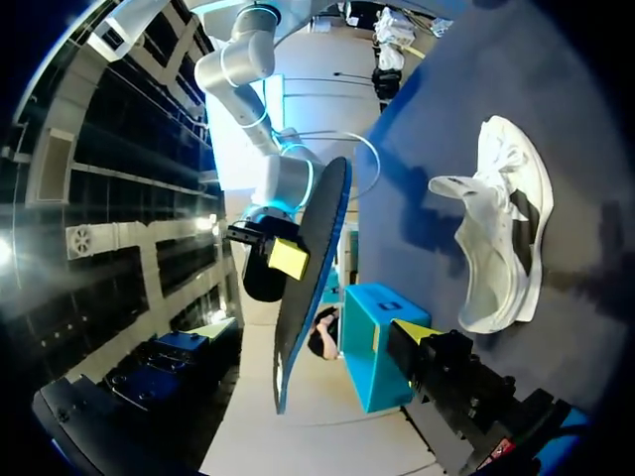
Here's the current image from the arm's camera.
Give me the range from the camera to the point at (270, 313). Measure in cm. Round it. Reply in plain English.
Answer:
In camera coordinates, the point at (270, 313) has a depth of 274 cm.
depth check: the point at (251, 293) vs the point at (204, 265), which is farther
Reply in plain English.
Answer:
When the point at (251, 293) and the point at (204, 265) are compared by camera distance, the farther is the point at (204, 265).
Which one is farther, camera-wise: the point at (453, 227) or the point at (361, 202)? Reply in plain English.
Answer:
Seen from the camera, of the point at (453, 227) and the point at (361, 202) the further one is the point at (361, 202).
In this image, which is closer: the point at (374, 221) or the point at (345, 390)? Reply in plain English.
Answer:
Between the point at (374, 221) and the point at (345, 390), the one closer to the camera is the point at (374, 221).
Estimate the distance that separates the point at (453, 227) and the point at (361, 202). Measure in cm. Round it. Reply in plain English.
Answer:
The real-world distance between the point at (453, 227) and the point at (361, 202) is approximately 66 cm.
